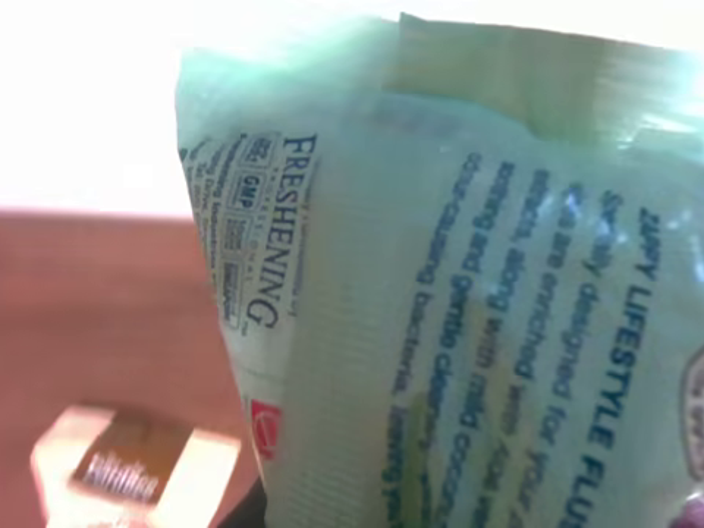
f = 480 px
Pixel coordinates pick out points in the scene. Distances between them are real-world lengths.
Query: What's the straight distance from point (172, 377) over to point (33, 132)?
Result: around 262mm
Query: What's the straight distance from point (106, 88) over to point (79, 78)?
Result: around 19mm
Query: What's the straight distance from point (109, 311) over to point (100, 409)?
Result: around 101mm
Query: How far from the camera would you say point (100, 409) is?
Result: around 452mm
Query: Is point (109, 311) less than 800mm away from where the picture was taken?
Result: yes
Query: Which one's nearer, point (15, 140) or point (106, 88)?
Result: point (106, 88)
